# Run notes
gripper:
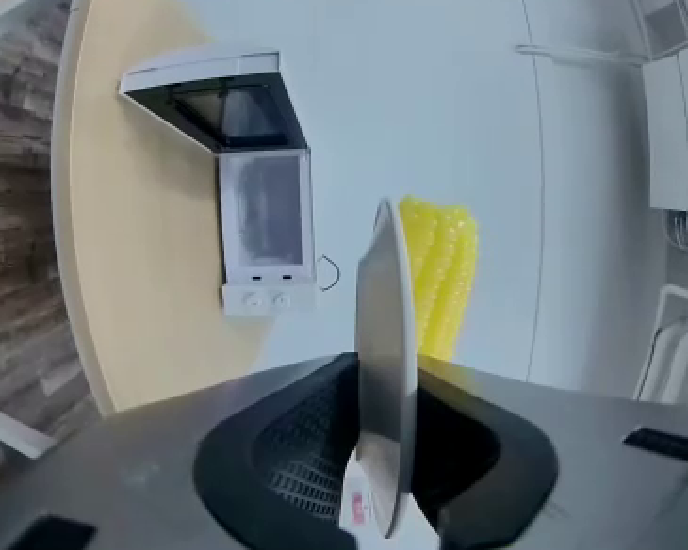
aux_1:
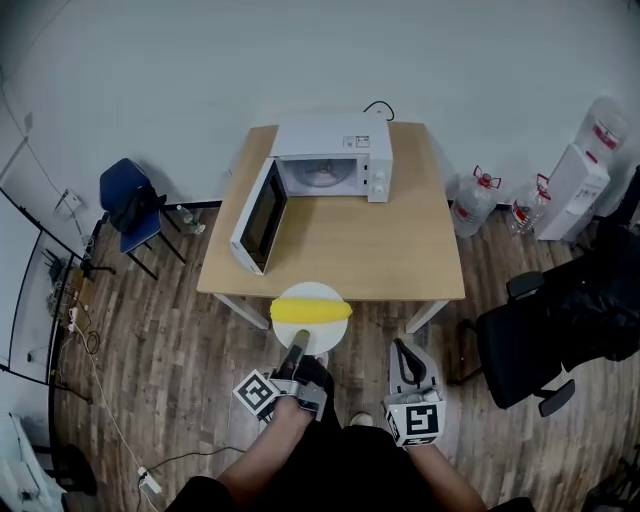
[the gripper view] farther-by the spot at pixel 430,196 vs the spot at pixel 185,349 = 63cm
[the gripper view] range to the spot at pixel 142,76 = 27cm
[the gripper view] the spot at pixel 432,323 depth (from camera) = 12cm
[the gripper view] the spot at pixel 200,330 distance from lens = 59cm
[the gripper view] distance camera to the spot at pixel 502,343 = 139cm
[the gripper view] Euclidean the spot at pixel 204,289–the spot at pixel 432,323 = 59cm
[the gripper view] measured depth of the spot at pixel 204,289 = 61cm
